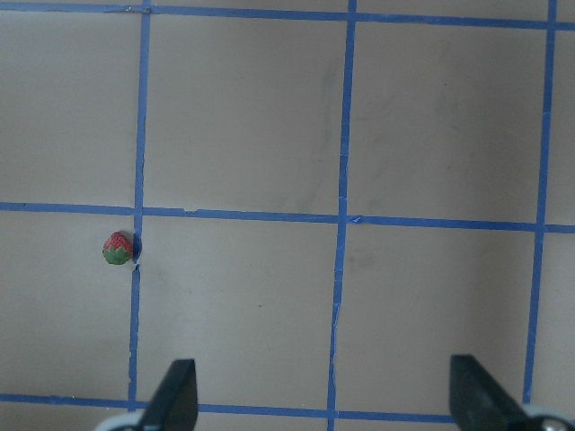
Can you tell if the surface at [494, 393] is more than 16 centimeters away from the camera?
[a] No
[b] Yes
Answer: a
Estimate the distance from the camera to the surface at [282, 275].
[a] 18 centimeters
[b] 50 centimeters
[c] 30 centimeters
[d] 11 centimeters
Answer: b
Guess how far the surface at [14, 82] is from the lens.
[a] 102 centimeters
[b] 49 centimeters
[c] 213 centimeters
[d] 24 centimeters
Answer: b
Let me know the depth of the surface at [1, 175].
[a] 33 centimeters
[b] 50 centimeters
Answer: b
In this picture, how far from the camera is the surface at [88, 316]?
[a] 82 centimeters
[b] 51 centimeters
[c] 19 centimeters
[d] 31 centimeters
Answer: b
Give the 3D distance separating the surface at [282, 275] and the surface at [1, 175].
[a] 138 centimeters
[b] 70 centimeters
[c] 36 centimeters
Answer: c
Checking: how far is the surface at [367, 167] from my camera right now?
[a] 73 centimeters
[b] 50 centimeters
Answer: b
So how far away from us is the surface at [75, 180] in this picture?
[a] 5 centimeters
[b] 11 centimeters
[c] 50 centimeters
[d] 23 centimeters
Answer: c
